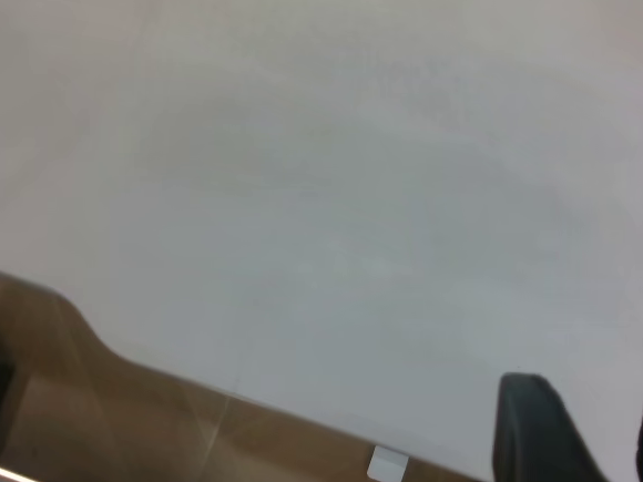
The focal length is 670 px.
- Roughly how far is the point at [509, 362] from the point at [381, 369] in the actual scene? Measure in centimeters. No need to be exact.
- 8 cm
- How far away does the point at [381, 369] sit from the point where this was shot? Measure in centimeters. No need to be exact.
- 40 cm
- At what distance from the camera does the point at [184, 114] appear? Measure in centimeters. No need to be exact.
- 45 cm
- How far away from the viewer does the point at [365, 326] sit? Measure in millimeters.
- 410 mm
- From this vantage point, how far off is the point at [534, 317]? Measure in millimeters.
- 416 mm
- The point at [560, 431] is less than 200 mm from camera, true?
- yes
